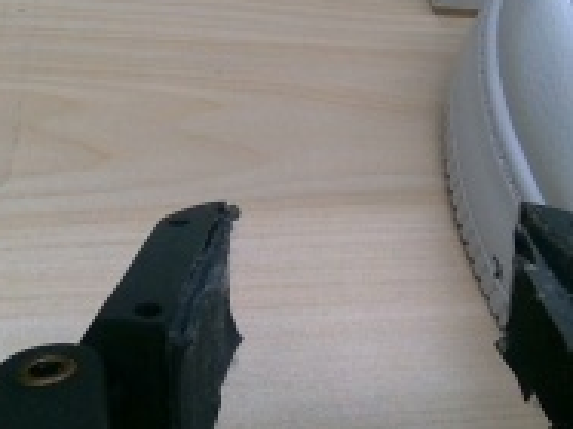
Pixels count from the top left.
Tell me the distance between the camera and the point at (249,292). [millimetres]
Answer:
About 151 millimetres.
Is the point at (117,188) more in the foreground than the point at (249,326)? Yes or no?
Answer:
No.
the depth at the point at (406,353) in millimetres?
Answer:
About 145 millimetres.
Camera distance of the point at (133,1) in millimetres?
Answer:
About 224 millimetres.
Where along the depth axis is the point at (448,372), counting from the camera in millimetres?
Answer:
About 143 millimetres.
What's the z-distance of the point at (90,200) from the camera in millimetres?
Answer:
About 164 millimetres.
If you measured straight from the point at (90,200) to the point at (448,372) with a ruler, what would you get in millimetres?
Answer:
About 93 millimetres.
